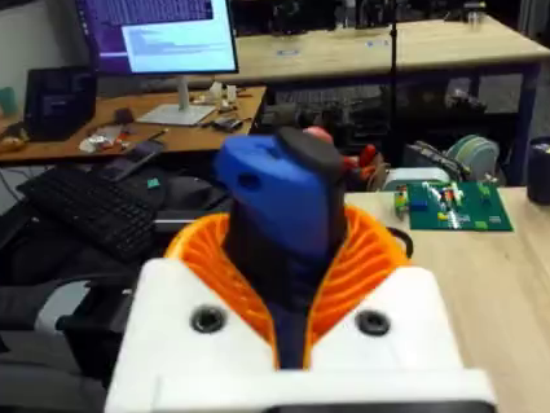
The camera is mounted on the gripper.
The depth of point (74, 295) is 39.5 cm.
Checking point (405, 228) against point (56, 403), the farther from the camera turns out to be point (405, 228).
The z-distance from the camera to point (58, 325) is 37.1 cm.
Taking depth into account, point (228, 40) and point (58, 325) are 129.6 cm apart.
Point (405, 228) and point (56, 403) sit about 56.5 cm from each other.
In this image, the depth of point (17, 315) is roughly 39.1 cm.
